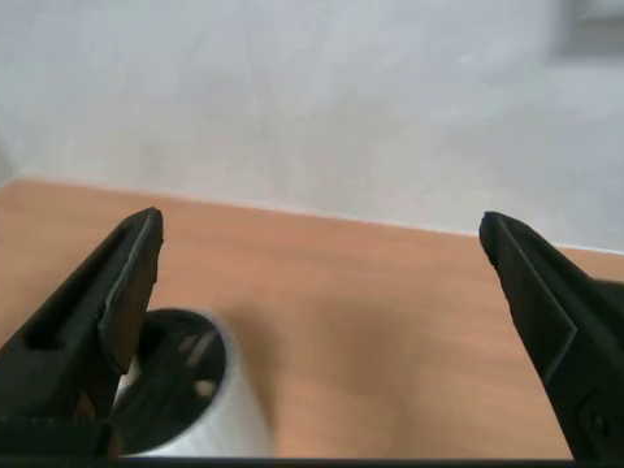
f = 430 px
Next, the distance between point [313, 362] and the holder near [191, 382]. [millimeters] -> 295 mm
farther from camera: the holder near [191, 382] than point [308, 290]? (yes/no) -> no
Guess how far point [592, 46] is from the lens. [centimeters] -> 57.5 cm
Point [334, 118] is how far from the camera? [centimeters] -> 76.2 cm
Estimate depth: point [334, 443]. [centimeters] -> 52.5 cm
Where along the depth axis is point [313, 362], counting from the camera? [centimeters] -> 62.0 cm
